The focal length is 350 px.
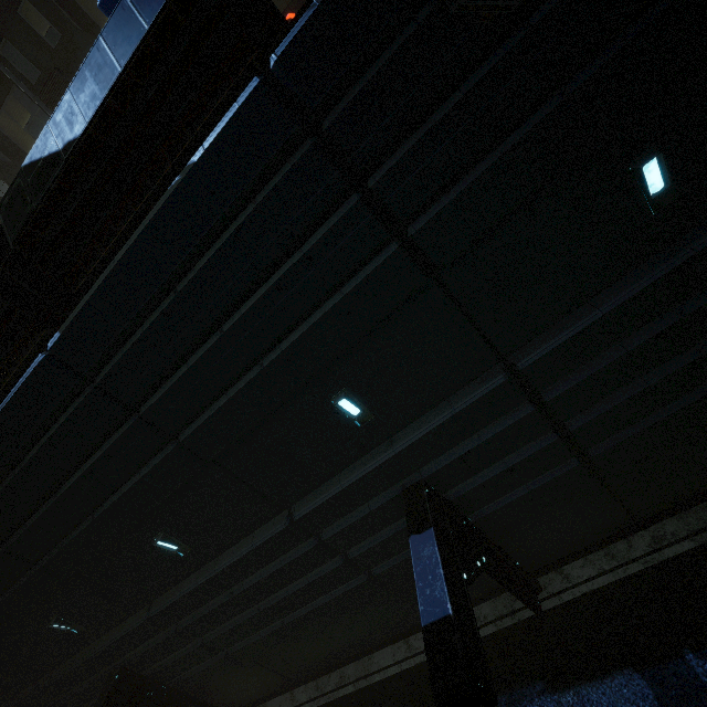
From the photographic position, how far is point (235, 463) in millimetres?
7750

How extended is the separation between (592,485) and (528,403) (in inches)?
120

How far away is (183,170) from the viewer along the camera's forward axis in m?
5.07

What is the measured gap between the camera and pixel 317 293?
5.80 meters

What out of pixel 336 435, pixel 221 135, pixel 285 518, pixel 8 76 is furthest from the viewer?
pixel 8 76

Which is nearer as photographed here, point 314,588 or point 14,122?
point 314,588

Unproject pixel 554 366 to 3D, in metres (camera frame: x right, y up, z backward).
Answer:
(3.62, -0.23, -6.39)

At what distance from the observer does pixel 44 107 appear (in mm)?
12562

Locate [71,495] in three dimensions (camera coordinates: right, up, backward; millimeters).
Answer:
(-6319, -3178, -7914)

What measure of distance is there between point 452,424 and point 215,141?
6158mm

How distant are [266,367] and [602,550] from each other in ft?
30.4

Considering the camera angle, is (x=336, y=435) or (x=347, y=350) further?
(x=336, y=435)

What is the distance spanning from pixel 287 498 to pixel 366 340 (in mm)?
4406

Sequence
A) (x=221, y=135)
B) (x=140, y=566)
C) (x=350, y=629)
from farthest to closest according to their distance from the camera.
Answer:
(x=350, y=629)
(x=140, y=566)
(x=221, y=135)

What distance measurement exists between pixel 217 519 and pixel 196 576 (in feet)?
8.24

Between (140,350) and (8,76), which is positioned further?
(8,76)

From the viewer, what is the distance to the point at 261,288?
19.2 feet

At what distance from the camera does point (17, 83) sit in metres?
12.2

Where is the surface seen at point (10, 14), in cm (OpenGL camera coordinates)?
(-1141, 1126, -1176)

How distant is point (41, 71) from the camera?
1242 centimetres

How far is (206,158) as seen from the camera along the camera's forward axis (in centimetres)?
494

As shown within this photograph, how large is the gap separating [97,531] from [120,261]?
6.85m

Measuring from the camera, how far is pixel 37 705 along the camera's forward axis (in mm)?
12625
